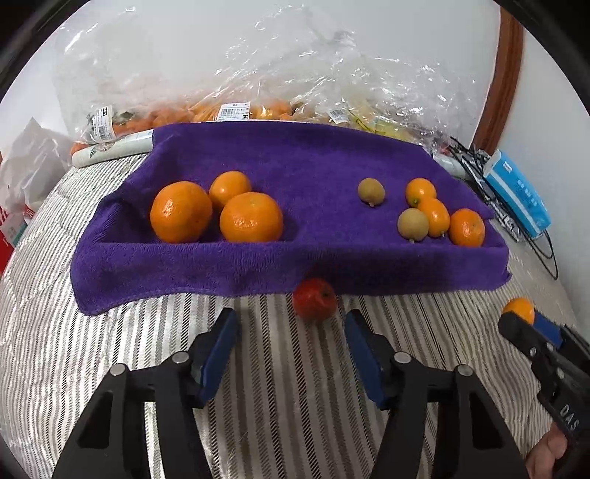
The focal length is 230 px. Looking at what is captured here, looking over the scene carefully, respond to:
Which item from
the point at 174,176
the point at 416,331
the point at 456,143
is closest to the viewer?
the point at 416,331

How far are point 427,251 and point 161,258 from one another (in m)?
0.155

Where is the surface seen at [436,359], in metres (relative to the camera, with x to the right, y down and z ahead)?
(0.095, 0.068, 0.115)

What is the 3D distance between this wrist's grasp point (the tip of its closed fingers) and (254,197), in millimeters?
76

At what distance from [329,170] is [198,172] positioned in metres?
0.139

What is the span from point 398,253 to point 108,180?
321 millimetres

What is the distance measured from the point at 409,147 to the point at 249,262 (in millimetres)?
285

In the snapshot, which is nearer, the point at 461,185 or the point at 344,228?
the point at 344,228

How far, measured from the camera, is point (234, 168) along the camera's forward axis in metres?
0.217

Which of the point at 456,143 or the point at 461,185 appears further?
the point at 456,143

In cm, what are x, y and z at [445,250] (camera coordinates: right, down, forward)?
(10.3, -0.4, 12.6)

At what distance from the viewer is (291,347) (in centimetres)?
11.7

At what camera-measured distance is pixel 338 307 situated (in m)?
0.136

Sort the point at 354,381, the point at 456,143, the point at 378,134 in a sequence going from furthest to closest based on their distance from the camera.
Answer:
the point at 456,143 → the point at 378,134 → the point at 354,381

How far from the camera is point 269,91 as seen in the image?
289 mm

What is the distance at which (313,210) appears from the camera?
18.5 cm

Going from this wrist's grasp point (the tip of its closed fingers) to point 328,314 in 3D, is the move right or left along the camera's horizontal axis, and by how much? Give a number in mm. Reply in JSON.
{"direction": "right", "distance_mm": 20}

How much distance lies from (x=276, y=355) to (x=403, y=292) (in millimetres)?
97

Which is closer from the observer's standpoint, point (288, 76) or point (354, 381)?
point (354, 381)

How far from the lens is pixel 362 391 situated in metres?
0.103

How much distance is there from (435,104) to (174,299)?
1.442ft

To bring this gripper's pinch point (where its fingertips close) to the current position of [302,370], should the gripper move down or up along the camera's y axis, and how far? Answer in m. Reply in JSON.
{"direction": "down", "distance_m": 0.026}

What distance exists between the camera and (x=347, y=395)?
0.332 feet

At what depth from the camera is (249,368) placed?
10.7 cm

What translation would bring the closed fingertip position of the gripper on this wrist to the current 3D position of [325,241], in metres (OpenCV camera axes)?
(0.025, -0.045, 0.033)

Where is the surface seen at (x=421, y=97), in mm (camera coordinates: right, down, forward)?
(217, -264, 261)

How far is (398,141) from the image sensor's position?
261 millimetres
